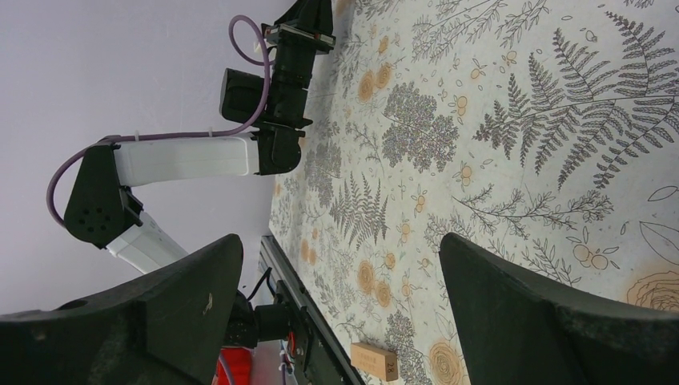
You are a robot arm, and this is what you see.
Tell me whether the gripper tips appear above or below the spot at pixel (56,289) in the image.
above
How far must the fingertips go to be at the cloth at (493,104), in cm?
around 18.3 cm
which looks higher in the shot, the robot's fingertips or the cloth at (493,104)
the cloth at (493,104)
